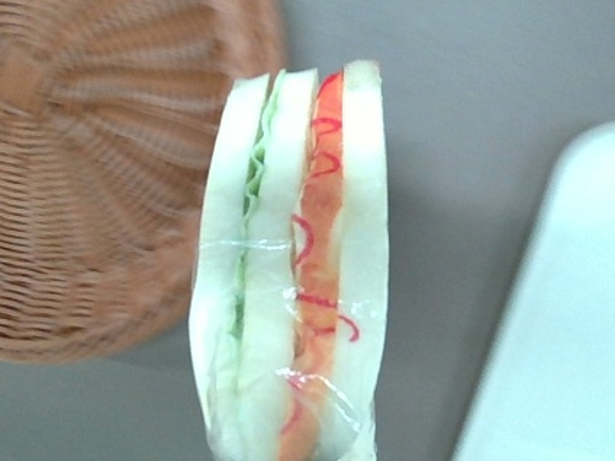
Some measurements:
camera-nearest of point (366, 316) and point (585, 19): point (366, 316)
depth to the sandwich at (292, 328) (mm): 132
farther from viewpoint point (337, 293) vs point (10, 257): point (10, 257)
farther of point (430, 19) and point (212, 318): point (430, 19)
